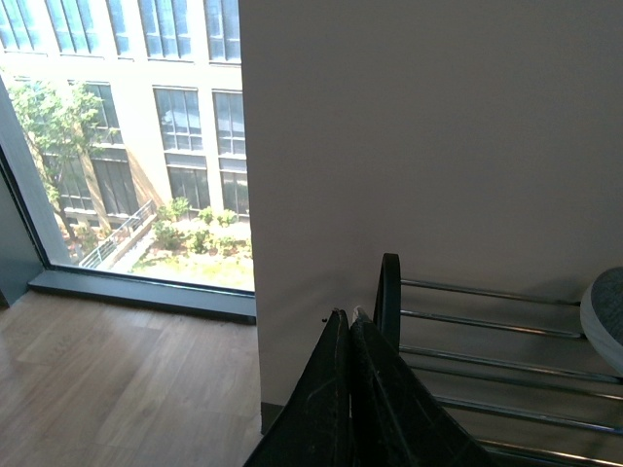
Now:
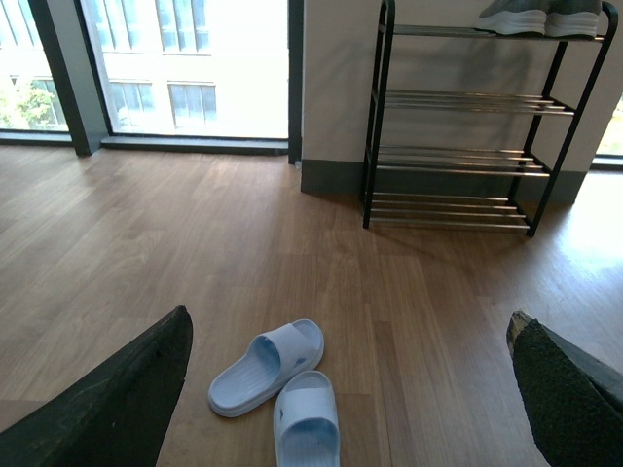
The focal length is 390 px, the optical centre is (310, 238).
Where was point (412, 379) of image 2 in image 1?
hidden
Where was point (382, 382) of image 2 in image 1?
hidden
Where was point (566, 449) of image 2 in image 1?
on the gripper
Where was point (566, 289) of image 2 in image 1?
hidden
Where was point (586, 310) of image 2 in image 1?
hidden
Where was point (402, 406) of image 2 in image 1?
hidden
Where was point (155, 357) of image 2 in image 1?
on the gripper
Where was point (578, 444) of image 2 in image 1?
on the gripper
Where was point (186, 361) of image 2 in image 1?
on the gripper
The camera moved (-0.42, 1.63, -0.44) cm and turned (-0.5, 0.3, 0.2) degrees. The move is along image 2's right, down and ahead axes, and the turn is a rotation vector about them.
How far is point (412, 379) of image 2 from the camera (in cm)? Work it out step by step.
Same point in image 1: hidden, so can't triangulate
Depth: about 66.7 cm
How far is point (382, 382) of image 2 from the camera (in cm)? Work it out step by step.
Same point in image 1: hidden, so can't triangulate
Depth: about 66.1 cm
